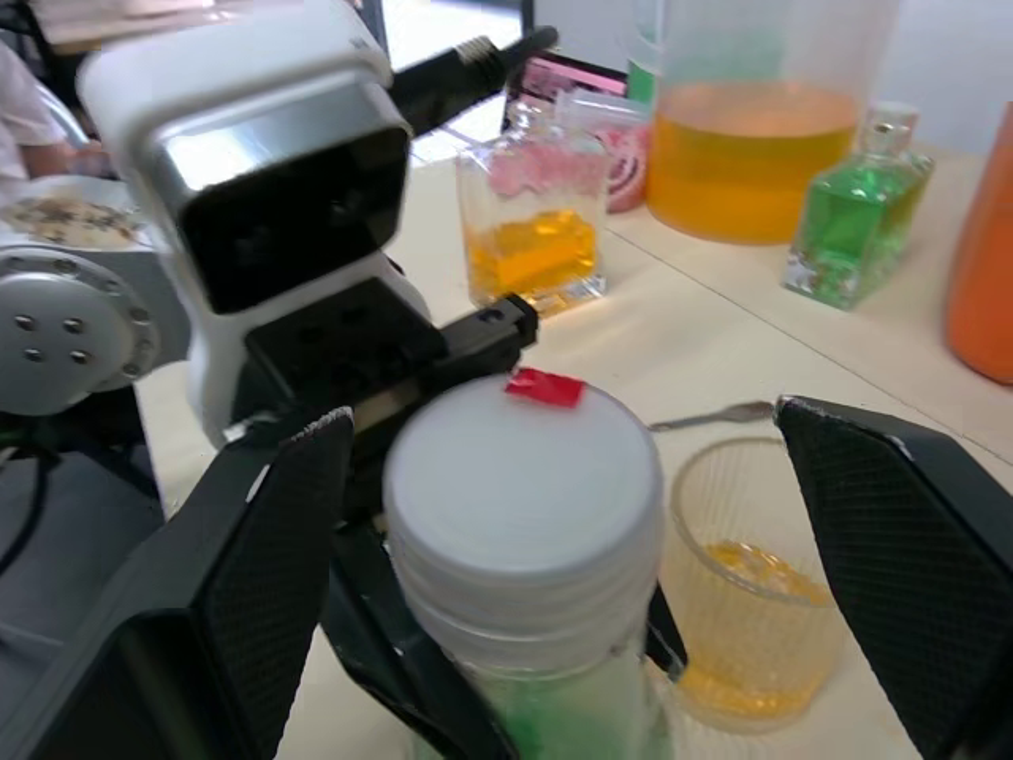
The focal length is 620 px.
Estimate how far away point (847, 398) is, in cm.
37.8
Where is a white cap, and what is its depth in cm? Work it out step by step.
Position in the image: (523, 502)
Opposite edges: (386, 512), (662, 535)
Apparent span = sqrt((662 - 386)**2 + (535 - 512)**2) = 277 px
Actual span ~ 4.0 cm
Depth = focal length * actual span / apparent span = 620 * 4.0 / 277 = 9.0 cm
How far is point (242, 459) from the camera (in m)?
0.074
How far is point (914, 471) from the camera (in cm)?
7.0
